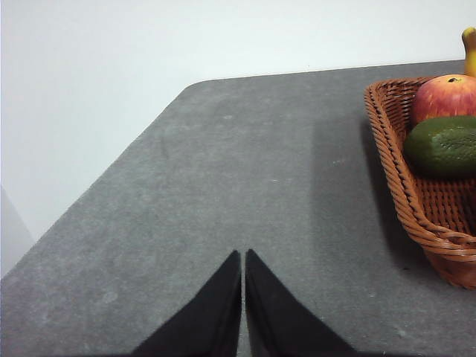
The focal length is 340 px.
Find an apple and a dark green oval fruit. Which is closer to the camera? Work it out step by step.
Apple: at (447, 96), depth ≈ 33.5 cm
Dark green oval fruit: at (440, 145), depth ≈ 29.6 cm
Depths: 29.6 < 33.5
Closer to the camera: dark green oval fruit
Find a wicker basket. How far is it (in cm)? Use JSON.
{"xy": [435, 208], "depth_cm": 29.2}
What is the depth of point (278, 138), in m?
0.46
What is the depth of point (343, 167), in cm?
38.1
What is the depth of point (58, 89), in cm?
80.1
